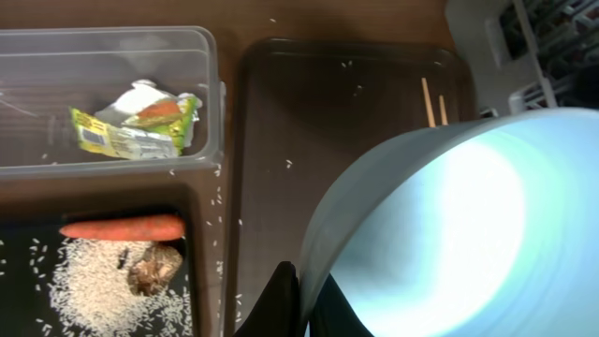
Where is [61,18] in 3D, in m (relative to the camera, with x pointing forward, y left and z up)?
(0.383, 0.306, 0.191)

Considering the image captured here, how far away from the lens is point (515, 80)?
1.073ft

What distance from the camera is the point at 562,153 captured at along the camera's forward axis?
0.11 metres

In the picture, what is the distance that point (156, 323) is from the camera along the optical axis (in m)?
0.33

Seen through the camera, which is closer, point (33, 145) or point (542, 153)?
point (542, 153)

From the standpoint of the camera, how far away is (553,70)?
400 millimetres

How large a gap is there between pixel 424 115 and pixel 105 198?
401 millimetres

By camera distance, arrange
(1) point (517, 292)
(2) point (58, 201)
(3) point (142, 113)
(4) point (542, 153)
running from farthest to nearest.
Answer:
(2) point (58, 201) → (3) point (142, 113) → (1) point (517, 292) → (4) point (542, 153)

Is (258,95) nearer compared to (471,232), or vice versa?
(471,232)

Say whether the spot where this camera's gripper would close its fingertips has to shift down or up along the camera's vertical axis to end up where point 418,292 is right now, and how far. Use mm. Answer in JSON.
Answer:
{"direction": "down", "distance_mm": 23}

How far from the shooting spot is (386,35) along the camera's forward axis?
405 millimetres

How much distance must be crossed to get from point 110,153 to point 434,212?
1.143ft

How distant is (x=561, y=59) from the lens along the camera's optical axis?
39.5 cm

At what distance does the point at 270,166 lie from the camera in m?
0.37

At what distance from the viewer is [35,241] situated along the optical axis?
0.34 meters

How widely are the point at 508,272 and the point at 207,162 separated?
1.016 feet

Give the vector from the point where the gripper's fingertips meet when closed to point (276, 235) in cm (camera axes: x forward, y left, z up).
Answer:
(26.1, 2.9, -4.4)

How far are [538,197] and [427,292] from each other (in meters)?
0.06

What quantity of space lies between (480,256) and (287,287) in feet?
0.35

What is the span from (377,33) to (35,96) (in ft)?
1.43

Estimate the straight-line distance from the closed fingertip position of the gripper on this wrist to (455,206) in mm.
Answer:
80

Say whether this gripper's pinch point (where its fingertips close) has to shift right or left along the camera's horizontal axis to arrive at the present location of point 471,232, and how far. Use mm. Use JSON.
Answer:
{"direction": "right", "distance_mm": 78}

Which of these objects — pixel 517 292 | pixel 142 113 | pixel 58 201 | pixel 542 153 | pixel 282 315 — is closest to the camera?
pixel 282 315

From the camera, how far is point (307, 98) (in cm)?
38.2

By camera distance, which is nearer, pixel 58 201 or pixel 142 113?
pixel 142 113

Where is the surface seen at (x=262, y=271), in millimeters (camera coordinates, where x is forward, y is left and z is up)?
(349, 45, -119)

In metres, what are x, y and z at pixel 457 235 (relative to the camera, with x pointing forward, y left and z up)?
(0.138, -0.071, -0.030)
